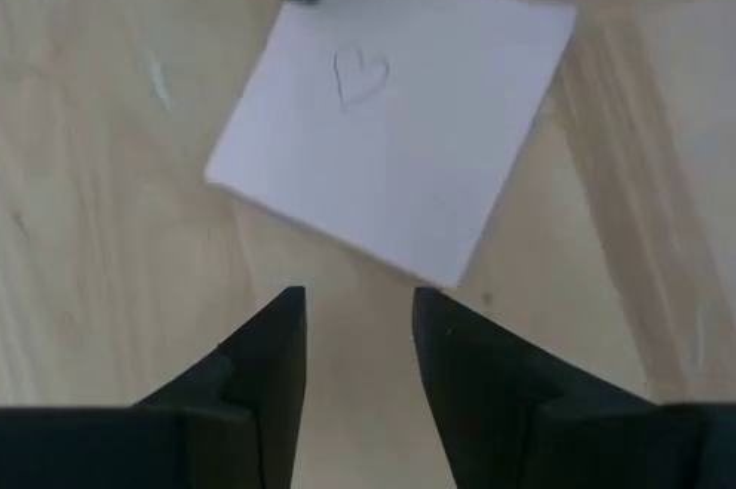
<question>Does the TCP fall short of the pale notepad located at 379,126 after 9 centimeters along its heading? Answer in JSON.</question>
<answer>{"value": false}</answer>
